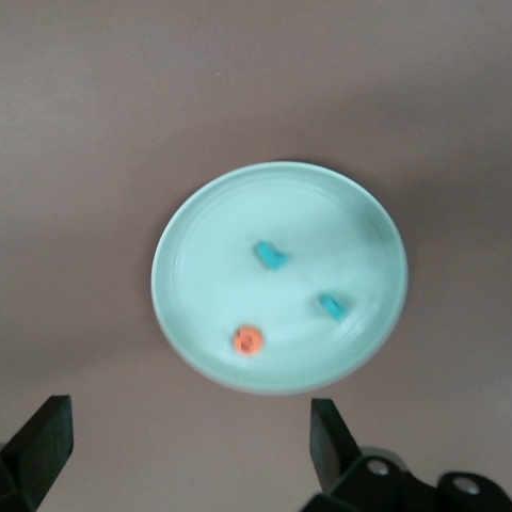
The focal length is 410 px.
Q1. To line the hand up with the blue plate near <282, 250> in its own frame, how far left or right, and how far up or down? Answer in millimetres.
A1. right by 61 mm, then up by 46 mm

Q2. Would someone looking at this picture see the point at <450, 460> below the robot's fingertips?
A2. yes

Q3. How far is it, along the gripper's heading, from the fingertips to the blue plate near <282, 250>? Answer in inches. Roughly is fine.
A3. around 7 in

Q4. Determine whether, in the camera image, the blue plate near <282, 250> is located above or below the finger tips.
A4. above

